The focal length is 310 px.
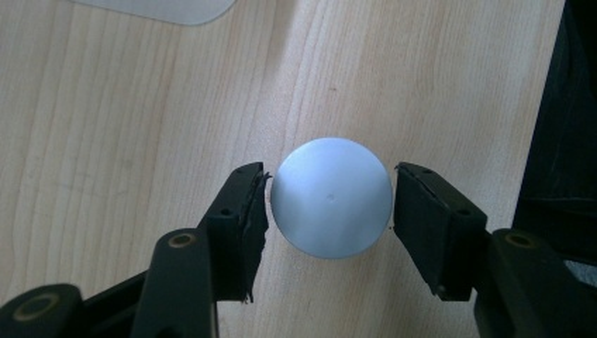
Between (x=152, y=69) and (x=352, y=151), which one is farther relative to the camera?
(x=152, y=69)

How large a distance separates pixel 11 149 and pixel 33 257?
0.199ft

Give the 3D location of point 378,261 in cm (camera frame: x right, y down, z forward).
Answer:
(3.9, 4.6, 15.1)

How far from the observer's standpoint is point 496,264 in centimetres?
6.3

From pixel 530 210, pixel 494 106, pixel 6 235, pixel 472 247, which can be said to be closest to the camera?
pixel 472 247

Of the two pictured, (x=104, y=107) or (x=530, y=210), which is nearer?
(x=104, y=107)

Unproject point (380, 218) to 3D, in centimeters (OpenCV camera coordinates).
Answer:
(2.2, 1.3, 8.2)

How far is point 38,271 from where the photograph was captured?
0.549ft

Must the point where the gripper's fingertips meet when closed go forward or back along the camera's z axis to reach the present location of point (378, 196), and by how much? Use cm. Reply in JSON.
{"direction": "back", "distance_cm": 3.2}

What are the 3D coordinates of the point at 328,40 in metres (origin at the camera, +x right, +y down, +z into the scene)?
(0.015, -0.065, 0.155)

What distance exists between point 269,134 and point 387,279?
9.4 centimetres

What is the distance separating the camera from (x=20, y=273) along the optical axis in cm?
16.8

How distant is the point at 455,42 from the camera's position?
149 mm

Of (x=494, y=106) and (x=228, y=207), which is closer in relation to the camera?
(x=228, y=207)

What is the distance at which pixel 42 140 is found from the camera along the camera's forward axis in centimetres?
16.8

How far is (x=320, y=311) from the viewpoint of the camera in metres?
0.154

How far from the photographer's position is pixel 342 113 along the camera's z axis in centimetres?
15.4

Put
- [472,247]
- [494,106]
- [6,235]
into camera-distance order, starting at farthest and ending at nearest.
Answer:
[6,235]
[494,106]
[472,247]

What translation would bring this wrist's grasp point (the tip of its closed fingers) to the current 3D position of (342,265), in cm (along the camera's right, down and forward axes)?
(1.3, 4.1, 3.9)

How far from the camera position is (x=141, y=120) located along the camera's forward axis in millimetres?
163

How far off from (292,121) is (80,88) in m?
0.118

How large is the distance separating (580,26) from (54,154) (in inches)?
14.01

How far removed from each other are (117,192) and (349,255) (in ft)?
0.433

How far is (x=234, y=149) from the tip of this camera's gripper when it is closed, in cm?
6.5

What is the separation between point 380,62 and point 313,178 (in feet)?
0.304

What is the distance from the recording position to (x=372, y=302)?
15.1cm

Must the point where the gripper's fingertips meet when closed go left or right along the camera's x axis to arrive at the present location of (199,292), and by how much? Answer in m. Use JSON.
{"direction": "left", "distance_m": 0.027}
